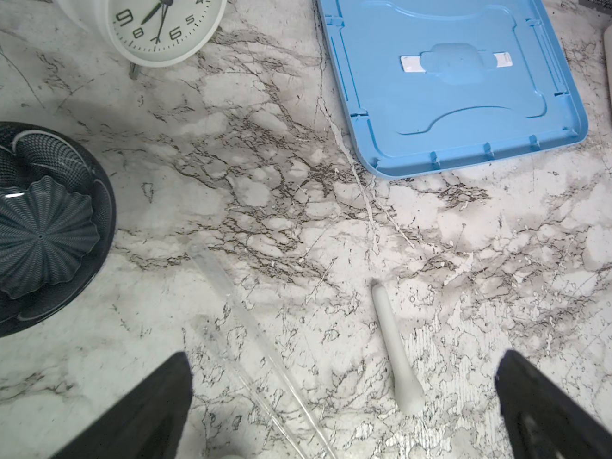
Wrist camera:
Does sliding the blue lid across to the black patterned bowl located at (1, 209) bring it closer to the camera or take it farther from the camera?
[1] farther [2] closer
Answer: 2
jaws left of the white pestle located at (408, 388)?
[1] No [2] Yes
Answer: 2
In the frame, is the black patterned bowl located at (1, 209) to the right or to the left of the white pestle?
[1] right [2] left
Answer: 2
